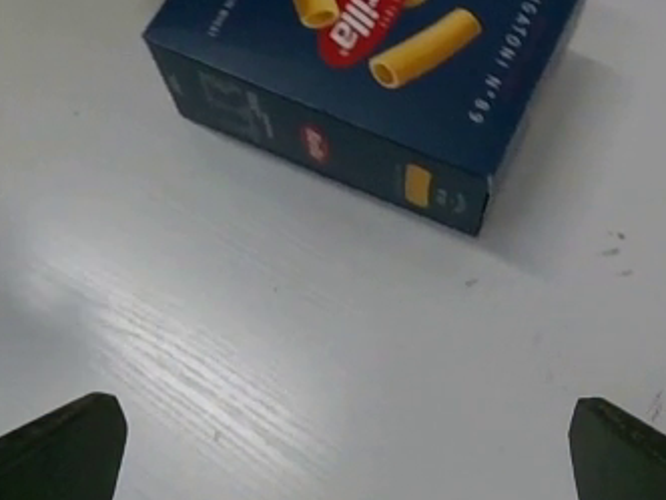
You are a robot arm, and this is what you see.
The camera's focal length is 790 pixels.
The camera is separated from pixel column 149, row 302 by 442 millimeters.
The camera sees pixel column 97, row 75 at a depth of 501 millimeters.
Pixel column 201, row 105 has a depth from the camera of 453 millimeters.
